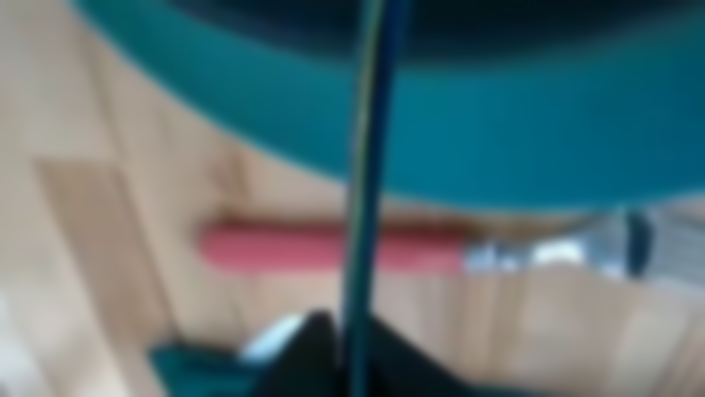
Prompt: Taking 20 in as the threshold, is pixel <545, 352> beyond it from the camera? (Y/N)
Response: N

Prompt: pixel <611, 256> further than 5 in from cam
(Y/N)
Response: Y

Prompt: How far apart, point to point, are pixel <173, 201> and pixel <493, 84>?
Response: 4.8 in

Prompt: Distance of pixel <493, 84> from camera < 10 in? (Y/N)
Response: Y

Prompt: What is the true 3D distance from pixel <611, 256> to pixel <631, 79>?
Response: 2.6 in

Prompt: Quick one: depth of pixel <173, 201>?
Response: 8.2 in

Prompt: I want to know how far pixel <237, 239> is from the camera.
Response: 8.1 in

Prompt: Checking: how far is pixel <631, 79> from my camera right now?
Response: 5.7 in

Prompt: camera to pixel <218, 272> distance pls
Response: 8.9 in

